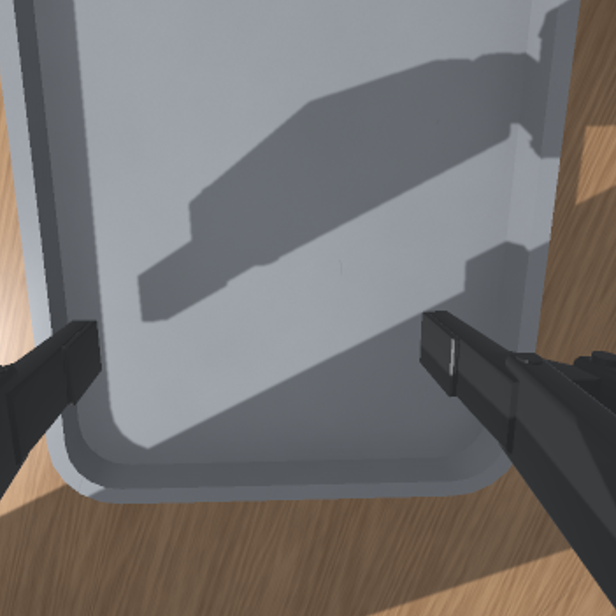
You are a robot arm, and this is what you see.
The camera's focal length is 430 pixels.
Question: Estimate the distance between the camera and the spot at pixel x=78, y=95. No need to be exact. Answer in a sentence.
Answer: I'd say 11 cm.

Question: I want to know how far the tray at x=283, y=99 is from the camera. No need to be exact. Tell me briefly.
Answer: Roughly 12 cm.

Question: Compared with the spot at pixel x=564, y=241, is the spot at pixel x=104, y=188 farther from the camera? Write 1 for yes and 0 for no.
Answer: 0

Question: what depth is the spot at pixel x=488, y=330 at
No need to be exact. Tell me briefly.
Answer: Approximately 16 cm.

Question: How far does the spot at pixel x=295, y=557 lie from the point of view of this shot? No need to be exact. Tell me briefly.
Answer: 18 cm from the camera.

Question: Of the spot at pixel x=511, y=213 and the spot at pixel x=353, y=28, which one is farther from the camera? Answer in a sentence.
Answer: That would be the spot at pixel x=511, y=213.

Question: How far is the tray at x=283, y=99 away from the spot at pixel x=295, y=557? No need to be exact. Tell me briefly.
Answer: Around 17 cm.

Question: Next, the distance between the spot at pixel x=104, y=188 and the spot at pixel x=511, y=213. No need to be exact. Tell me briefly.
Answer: ~13 cm

